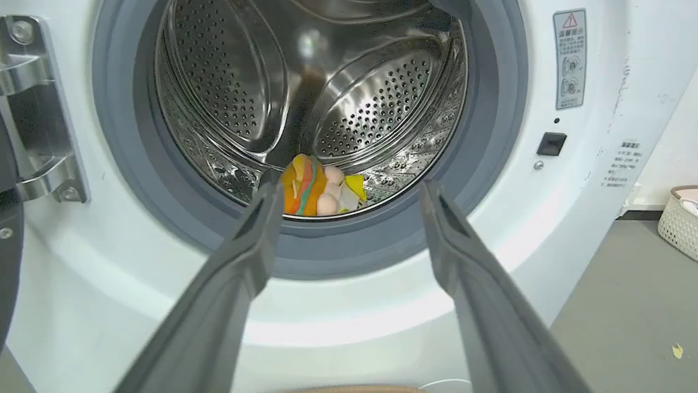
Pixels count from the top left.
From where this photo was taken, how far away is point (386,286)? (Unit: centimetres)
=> 38.0cm
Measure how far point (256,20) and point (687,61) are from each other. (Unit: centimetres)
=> 57.5cm
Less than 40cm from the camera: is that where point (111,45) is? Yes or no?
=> yes
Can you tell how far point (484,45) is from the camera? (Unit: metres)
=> 0.260m
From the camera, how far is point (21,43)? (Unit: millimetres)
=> 212mm
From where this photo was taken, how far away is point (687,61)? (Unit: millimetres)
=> 253mm
